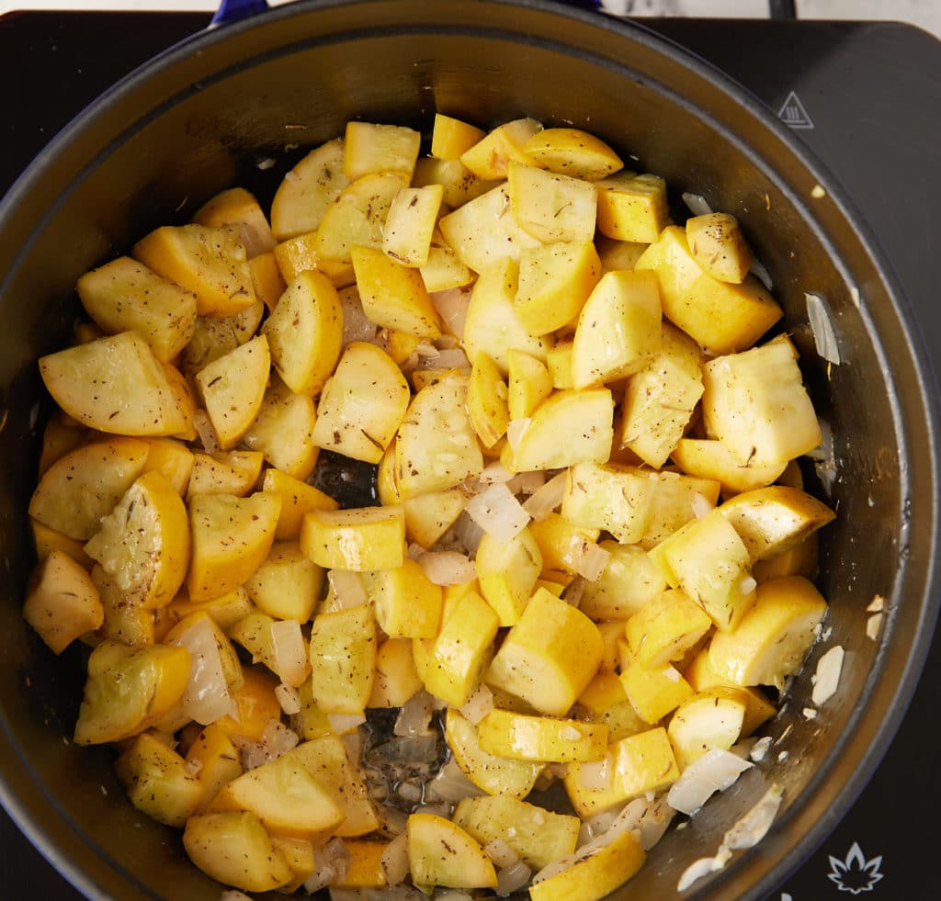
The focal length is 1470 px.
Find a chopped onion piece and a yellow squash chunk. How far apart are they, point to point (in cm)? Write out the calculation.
Chopped onion piece: pixel (203, 674), depth ≈ 41.3 cm
Yellow squash chunk: pixel (115, 387), depth ≈ 40.5 cm
Gap in the image plane ≈ 8.4 cm
Depth gap = 41.3 - 40.5 = 0.8 cm
Distance = sqrt(gap in the image plane^2 + depth gap^2) = sqrt(8.4^2 + 0.8^2) = 8.4 cm
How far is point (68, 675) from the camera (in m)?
0.411
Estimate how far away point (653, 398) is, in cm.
41.4
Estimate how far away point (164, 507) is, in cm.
40.3
